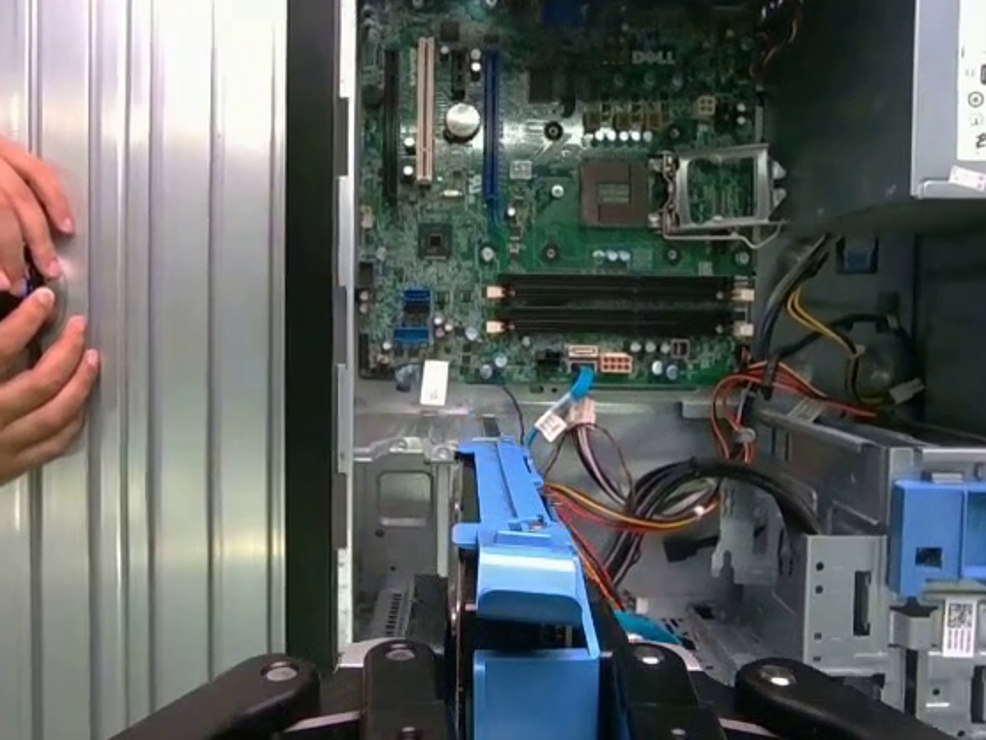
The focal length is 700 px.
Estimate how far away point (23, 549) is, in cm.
45.8
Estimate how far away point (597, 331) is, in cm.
42.9
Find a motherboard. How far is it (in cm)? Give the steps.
Pixel: (567, 179)
Endpoints: (556, 379), (568, 11)
Apparent size = √((568 − 556)² + (379 − 11)²) = 368 px
True size ≈ 22.5 cm
Depth = focal length × true size ÷ apparent size = 700 × 22.5 ÷ 368 = 42.8 cm
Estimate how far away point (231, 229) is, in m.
0.452
